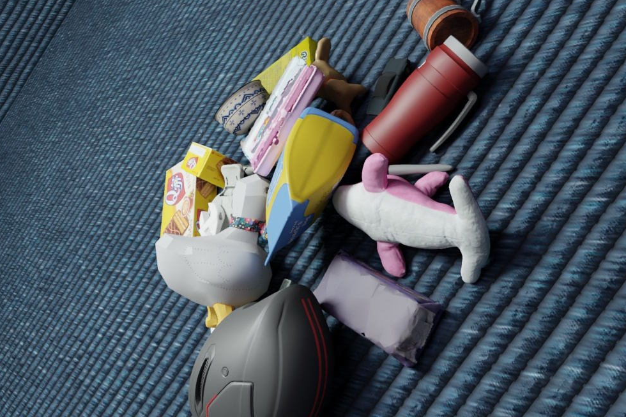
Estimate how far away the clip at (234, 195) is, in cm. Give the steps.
Opposite edges: (224, 165), (224, 230)
Actual span across the line of sight ≈ 12.4 cm
Span in the image = 230 − 165 = 65 px
Focal length ≈ 590 px
Distance from the camera = focal length × actual span ÷ span in the image = 590 × 12.4 ÷ 65 = 112.6 cm
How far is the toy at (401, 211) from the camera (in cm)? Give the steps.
Opposite edges: (335, 210), (480, 210)
Actual span across the line of sight ≈ 20.0 cm
Span in the image = 480 − 335 = 145 px
Distance from the camera = focal length × actual span ÷ span in the image = 590 × 20.0 ÷ 145 = 81.4 cm
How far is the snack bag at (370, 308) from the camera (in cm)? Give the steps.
Opposite edges: (321, 279), (428, 337)
Actual span across the line of sight ≈ 17.0 cm
Span in the image = √((428 − 321)² + (337 − 279)²) = 122 px
Distance from the camera = focal length × actual span ÷ span in the image = 590 × 17.0 ÷ 122 = 82.2 cm
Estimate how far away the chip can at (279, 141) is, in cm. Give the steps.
Opposite edges: (244, 154), (351, 117)
Actual span across the line of sight ≈ 20.5 cm
Span in the image = √((351 − 244)² + (154 − 117)²) = 113 px
Distance from the camera = focal length × actual span ÷ span in the image = 590 × 20.5 ÷ 113 = 107.0 cm
